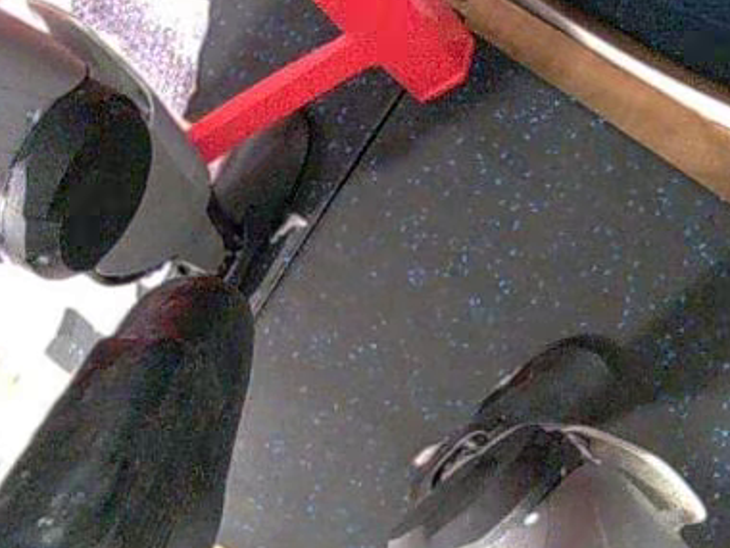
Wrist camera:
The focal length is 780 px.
- less depth (point 148,364 vs point 218,66): point 148,364
- point 377,348 depth estimate: 63.9 cm
- point 369,304 depth: 63.8 cm
- viewer distance to point 563,202: 60.4 cm
- point 342,425 camera depth: 64.9 cm
- point 164,473 depth from viewpoint: 6.8 cm
